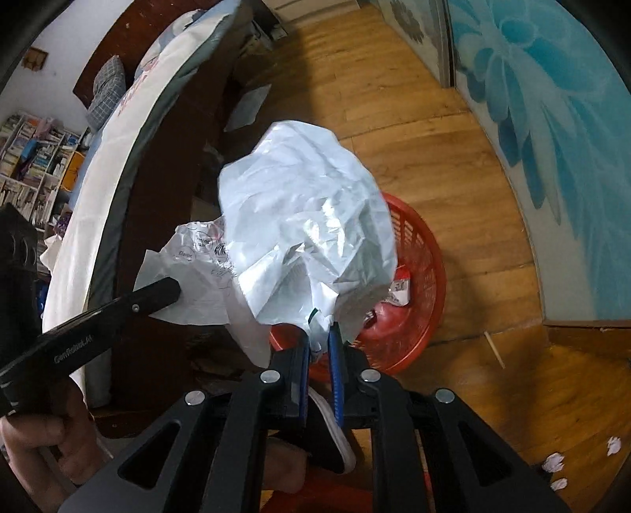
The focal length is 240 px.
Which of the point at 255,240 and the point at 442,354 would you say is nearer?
the point at 255,240

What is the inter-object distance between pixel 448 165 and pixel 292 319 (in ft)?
2.033

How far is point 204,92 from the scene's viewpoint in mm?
438

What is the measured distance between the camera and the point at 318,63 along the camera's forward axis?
2.680ft

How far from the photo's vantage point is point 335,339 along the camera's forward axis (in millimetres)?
101

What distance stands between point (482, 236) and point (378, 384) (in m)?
0.557

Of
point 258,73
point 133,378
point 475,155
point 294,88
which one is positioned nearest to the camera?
point 133,378

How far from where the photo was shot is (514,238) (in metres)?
0.437

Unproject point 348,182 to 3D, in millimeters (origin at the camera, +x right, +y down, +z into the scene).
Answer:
(18, -50, 134)

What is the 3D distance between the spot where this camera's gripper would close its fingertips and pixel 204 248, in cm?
12.7

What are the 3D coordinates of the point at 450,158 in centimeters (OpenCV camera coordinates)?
(35.5, -29.4, 53.1)

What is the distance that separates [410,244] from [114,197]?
0.467 metres

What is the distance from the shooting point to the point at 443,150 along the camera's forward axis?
0.543m

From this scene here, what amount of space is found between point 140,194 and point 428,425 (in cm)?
43.7

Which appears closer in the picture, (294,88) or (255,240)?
(255,240)

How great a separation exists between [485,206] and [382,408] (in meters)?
0.603

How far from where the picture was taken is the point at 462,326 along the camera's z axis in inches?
18.22

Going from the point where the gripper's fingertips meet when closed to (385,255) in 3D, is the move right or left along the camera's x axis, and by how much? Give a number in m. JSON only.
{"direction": "right", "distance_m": 0.037}

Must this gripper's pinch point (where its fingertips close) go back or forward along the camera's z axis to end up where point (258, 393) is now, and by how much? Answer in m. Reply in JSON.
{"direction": "back", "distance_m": 0.061}

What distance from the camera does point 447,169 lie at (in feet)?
1.744

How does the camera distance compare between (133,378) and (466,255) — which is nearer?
(133,378)

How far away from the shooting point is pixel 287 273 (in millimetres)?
120

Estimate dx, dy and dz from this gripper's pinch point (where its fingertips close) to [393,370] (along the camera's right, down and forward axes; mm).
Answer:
(104, 105, 176)

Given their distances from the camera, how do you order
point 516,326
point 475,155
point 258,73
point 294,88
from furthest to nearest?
point 258,73
point 294,88
point 475,155
point 516,326

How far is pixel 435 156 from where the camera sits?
549 mm

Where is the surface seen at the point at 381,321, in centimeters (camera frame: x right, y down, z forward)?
(13.7, 11.5, 50.4)

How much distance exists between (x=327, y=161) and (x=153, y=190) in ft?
1.160
